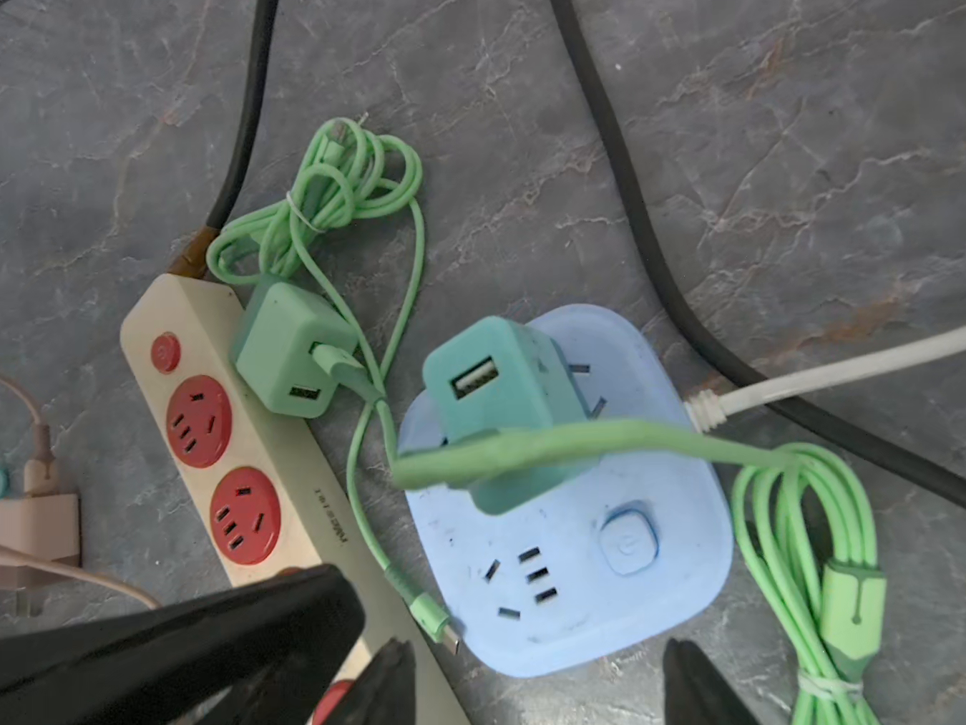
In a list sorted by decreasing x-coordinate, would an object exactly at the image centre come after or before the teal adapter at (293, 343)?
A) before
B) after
A) before
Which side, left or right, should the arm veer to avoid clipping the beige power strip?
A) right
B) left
A) right
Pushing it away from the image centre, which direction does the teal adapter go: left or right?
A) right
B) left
B) left
